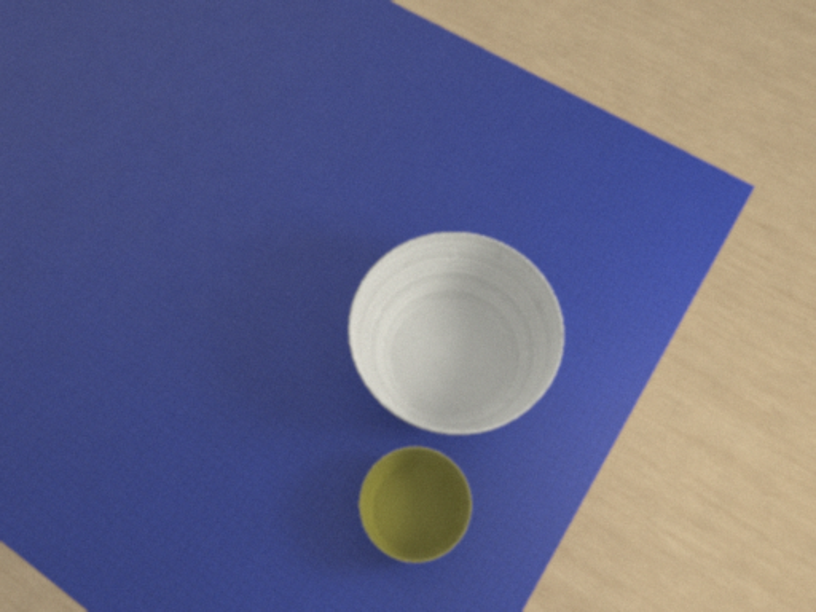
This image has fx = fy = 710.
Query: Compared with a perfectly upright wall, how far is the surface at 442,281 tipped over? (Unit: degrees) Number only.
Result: 31
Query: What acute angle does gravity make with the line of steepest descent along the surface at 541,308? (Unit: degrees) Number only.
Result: 19
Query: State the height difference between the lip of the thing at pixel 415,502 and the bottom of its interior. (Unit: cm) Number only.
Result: 5.4
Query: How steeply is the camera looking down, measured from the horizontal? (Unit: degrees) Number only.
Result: 67
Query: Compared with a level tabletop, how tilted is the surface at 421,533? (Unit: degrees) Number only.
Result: 0
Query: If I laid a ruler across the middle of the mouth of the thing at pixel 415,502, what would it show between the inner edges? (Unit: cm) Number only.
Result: 12.3
